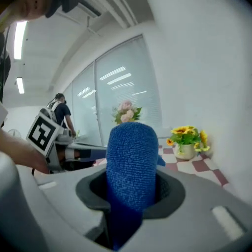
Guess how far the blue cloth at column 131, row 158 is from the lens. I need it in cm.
6.8 centimeters

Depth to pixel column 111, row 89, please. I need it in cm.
115.9 centimeters

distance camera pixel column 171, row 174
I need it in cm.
5.9 centimeters

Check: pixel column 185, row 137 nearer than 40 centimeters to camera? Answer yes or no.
yes

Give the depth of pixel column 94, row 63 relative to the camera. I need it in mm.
1263 millimeters

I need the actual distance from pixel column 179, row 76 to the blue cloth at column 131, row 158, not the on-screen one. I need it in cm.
101.6 centimeters

